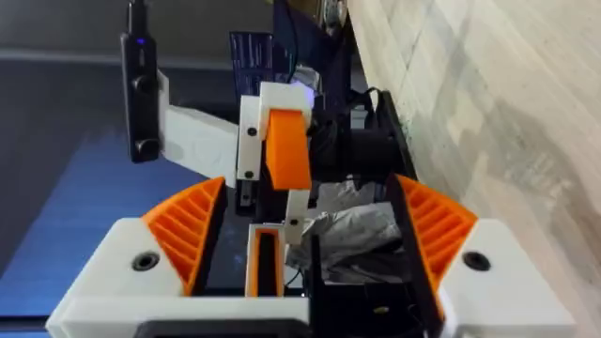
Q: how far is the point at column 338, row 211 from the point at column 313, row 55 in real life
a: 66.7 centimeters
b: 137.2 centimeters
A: a
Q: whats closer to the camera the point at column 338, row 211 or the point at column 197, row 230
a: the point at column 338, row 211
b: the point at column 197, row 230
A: b
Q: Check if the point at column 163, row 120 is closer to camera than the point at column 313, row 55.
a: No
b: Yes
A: b
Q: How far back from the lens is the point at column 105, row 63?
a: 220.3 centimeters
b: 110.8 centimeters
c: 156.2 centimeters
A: a
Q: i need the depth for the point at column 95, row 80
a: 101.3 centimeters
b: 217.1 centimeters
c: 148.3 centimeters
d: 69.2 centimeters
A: b
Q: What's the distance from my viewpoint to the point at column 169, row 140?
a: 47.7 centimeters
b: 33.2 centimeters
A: b
